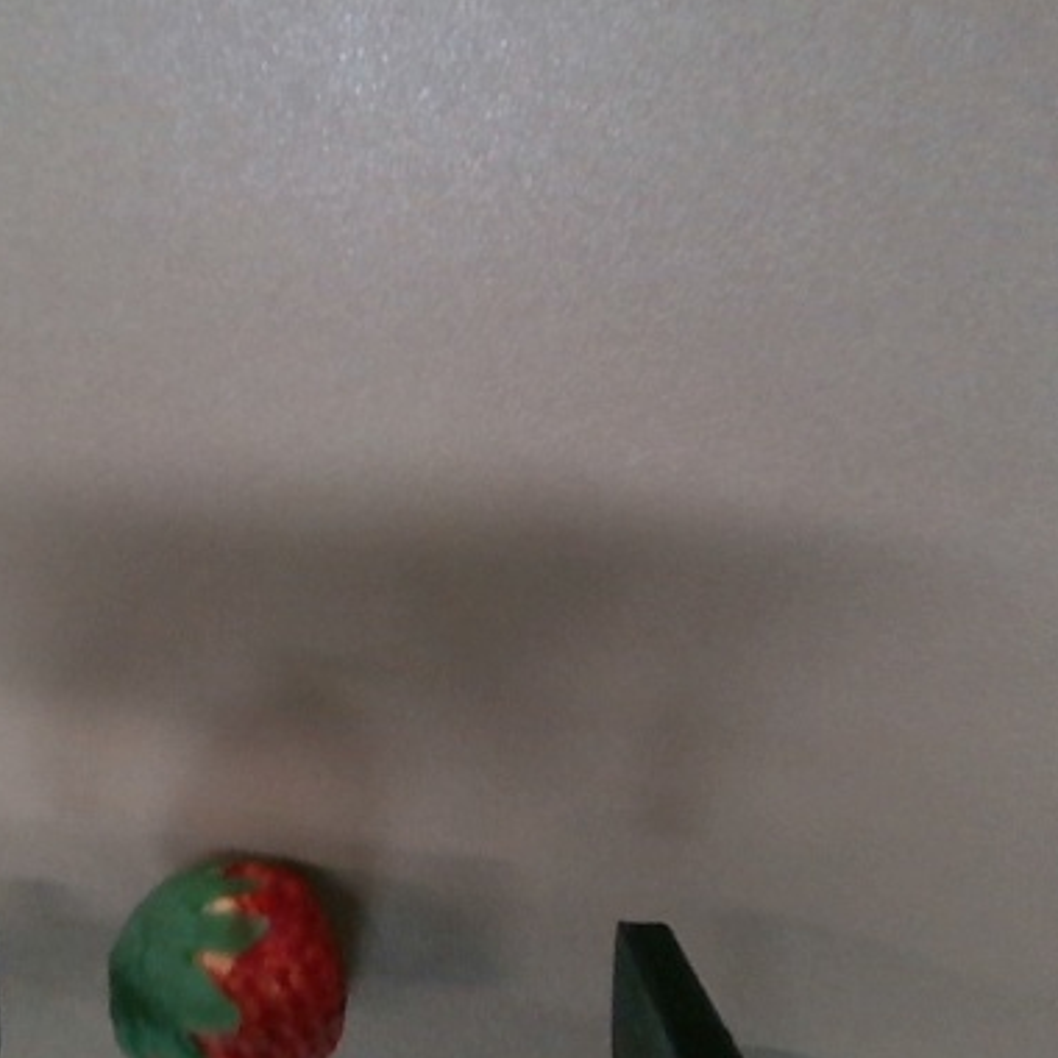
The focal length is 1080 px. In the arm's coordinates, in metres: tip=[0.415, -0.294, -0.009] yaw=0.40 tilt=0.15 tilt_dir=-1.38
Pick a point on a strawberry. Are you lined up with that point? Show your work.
Strawberry: at (226, 961)
Where the gripper would land: (305, 949)
Error right in the image ≈ -0.008 m
Error up in the image ≈ 0.013 m
Image right, in the arm's axes = (cos(yaw), sin(yaw)) = (cos(0.40), sin(0.40)) = (0.921, 0.389)
Image up, in the arm's axes = (-sin(yaw), cos(yaw)) = (-0.389, 0.921)
Move = error right × image right + error up × image up = -0.008 × (0.921, 0.389) + 0.013 × (-0.389, 0.921) = (-0.012, 0.009) m
Target = tip + move = (0.415, -0.294) + (-0.012, 0.009) = (0.403, -0.285) m
Distance to move = √((-0.012)² + 0.009²) = 0.015 m
Lined up (within 0.02 m)? 0.015 < 0.02, so yes
